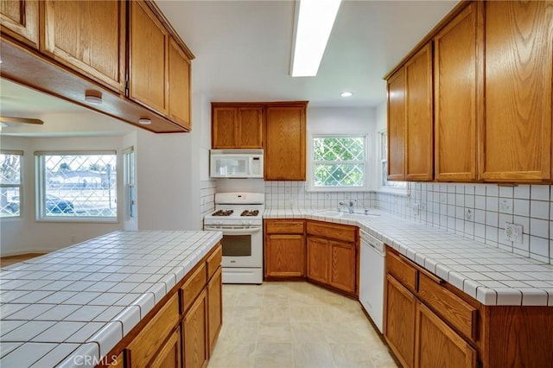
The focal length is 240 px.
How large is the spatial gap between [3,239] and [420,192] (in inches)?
262

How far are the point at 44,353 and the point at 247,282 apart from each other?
258 cm

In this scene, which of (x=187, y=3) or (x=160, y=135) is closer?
(x=187, y=3)

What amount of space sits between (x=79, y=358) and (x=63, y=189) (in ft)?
17.1

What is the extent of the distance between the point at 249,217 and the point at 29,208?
4400mm

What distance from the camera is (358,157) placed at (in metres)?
3.62

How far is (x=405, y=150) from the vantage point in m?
2.09

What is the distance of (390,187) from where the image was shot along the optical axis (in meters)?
3.13

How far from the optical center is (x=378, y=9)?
1.46 meters

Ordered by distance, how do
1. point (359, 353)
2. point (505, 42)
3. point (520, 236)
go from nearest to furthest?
point (505, 42) < point (520, 236) < point (359, 353)

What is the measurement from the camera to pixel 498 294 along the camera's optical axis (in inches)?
37.7

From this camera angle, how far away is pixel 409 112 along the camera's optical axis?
201cm

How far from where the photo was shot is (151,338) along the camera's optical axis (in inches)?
36.4

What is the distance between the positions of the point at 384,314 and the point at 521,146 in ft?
4.91

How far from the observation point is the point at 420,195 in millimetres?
2383

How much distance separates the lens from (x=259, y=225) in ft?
9.91

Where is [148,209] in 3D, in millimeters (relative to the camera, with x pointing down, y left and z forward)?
(301, 1515, 2826)

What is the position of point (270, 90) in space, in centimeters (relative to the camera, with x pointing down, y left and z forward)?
(-111, 7, 285)

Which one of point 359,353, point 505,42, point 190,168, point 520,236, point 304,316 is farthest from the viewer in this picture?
point 190,168

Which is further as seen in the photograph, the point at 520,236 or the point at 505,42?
the point at 520,236

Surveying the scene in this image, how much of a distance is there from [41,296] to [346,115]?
11.8ft

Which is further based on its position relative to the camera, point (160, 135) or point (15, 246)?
point (15, 246)

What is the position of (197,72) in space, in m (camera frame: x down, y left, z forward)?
(-1.09, 0.77, 2.33)
